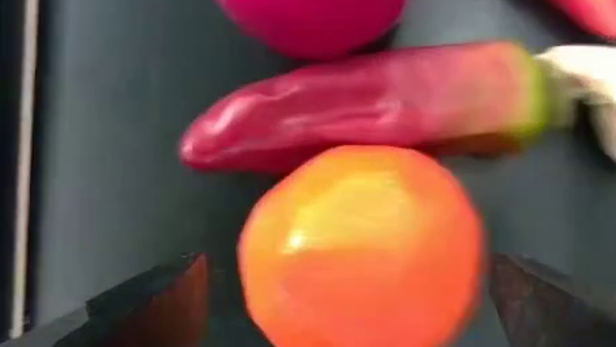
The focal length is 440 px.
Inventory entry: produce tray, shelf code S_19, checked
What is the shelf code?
S_19

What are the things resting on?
a dark grey surface

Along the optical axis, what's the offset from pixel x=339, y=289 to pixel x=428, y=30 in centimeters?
Approximately 6.2 cm.

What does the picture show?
A blurry close-up of a rounded orange item near the gripper's fingers, with a pinkish-red chili-like item behind it and other colourful items at the top and right.

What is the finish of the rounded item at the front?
smooth and shiny, with a bright highlight

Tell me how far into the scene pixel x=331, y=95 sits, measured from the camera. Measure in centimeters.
Approximately 14.7 cm.

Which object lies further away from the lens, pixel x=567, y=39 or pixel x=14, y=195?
Pixel x=14, y=195.

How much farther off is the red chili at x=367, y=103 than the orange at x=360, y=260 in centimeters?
Approximately 3.6 cm.

